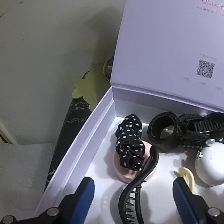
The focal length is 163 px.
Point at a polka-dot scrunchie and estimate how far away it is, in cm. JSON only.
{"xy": [130, 142], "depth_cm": 15.1}
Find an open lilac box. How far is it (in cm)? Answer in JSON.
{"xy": [76, 151], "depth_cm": 15.8}
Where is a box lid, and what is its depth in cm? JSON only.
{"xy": [197, 45], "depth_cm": 15.9}
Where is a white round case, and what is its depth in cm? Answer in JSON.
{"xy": [216, 165], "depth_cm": 16.1}
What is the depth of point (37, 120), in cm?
49.8
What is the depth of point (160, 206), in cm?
16.8
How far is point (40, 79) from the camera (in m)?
0.37
